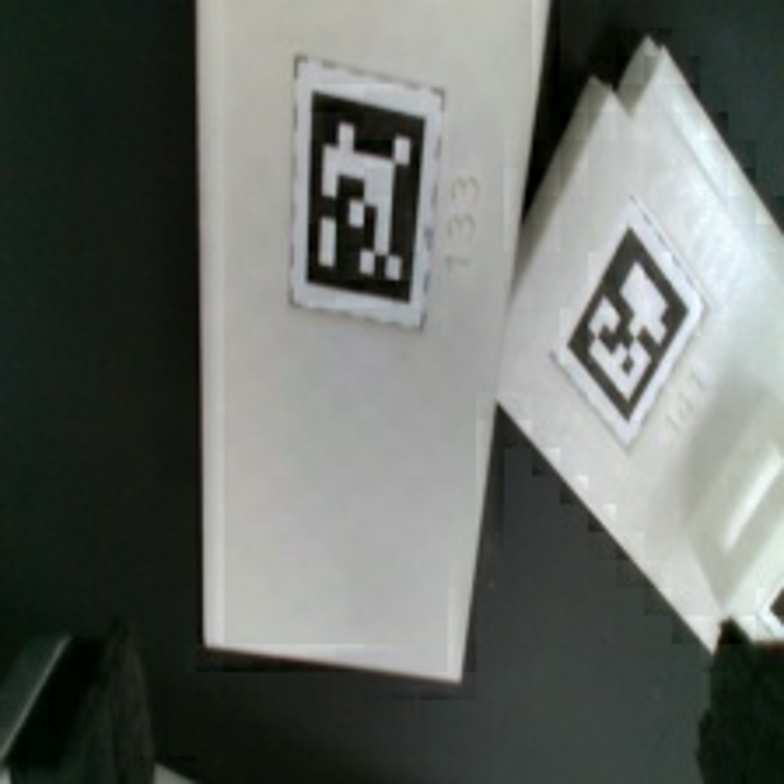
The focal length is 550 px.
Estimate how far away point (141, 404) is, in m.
0.142
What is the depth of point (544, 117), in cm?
12.7
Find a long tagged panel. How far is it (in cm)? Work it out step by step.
Pixel: (351, 334)
Opposite edges: (201, 341), (498, 341)
Size in the image = 498 - 201 = 297 px
True size ≈ 5.7 cm
Depth = focal length * true size / size in the image = 550 * 5.7 / 297 = 10.6 cm
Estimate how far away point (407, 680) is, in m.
0.166
